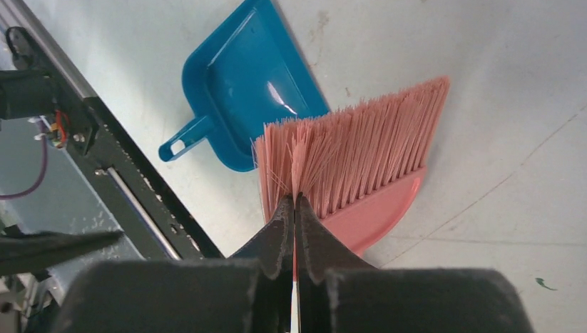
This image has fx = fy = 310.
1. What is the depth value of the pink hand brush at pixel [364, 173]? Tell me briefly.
It's 15.8 cm away.
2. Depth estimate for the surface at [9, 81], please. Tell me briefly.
The depth is 39.3 cm.
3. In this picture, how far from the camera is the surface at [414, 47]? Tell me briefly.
It's about 20.1 cm away.
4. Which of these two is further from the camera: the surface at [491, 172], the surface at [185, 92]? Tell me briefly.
I think the surface at [185, 92].
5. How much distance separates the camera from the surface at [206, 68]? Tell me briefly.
Roughly 29.1 cm from the viewpoint.
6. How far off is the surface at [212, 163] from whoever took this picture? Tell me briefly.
That's 33.0 cm.
